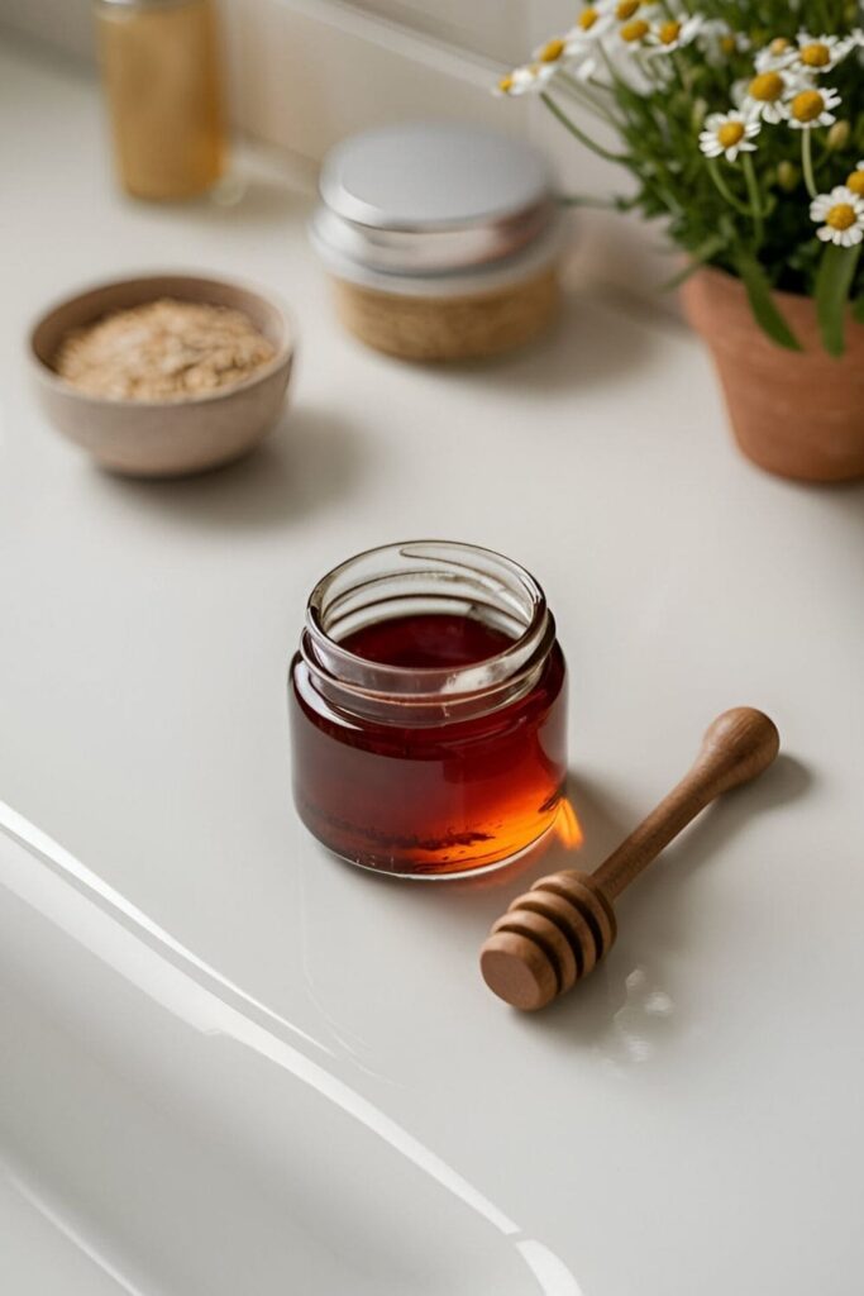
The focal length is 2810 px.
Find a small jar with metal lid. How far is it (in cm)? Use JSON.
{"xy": [440, 238], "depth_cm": 100.3}
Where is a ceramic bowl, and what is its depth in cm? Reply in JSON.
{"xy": [165, 420], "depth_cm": 94.1}
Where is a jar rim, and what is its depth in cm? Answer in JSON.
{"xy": [469, 590], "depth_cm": 82.1}
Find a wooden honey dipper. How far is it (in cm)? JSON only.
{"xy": [585, 901], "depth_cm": 74.9}
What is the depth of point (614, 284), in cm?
109.3
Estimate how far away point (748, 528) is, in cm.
93.7
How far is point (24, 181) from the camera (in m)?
1.195
